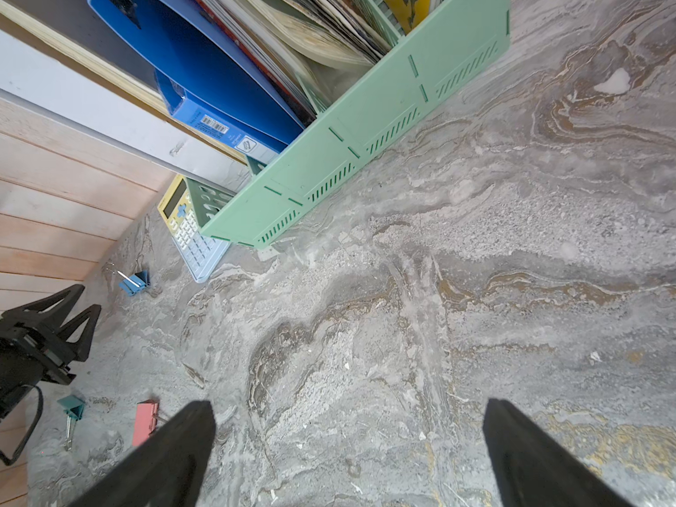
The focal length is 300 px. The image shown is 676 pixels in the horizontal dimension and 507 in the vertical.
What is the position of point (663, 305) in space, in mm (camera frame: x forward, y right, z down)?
(191, 219, 32)

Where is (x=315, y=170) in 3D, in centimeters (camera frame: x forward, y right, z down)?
(29.3, -2.2, -7.6)

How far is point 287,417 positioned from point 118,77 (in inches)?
12.54

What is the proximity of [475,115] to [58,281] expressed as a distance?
799 millimetres

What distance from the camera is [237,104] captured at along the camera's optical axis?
232 millimetres

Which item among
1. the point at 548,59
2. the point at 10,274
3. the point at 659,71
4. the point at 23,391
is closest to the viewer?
the point at 659,71

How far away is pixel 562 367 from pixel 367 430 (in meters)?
0.172

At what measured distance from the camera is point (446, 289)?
0.263 meters

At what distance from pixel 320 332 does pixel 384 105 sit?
21.9 centimetres

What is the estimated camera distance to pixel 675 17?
0.676 ft

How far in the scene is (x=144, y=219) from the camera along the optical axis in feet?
1.750

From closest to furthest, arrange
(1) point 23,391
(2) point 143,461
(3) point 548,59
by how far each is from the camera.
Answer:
(2) point 143,461, (3) point 548,59, (1) point 23,391

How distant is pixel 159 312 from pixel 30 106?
1.026 feet

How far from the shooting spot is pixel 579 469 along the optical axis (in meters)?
0.067

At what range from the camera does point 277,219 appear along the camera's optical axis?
1.110 ft

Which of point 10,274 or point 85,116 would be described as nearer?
point 85,116

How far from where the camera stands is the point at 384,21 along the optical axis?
0.747 ft

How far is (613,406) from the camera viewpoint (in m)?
0.198

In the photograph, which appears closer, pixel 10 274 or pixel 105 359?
pixel 105 359

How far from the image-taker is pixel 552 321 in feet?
0.724

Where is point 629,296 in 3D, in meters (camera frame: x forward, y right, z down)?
(0.200, 0.205, 0.028)

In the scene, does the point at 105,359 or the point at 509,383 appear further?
the point at 105,359

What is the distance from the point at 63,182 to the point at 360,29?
514 mm
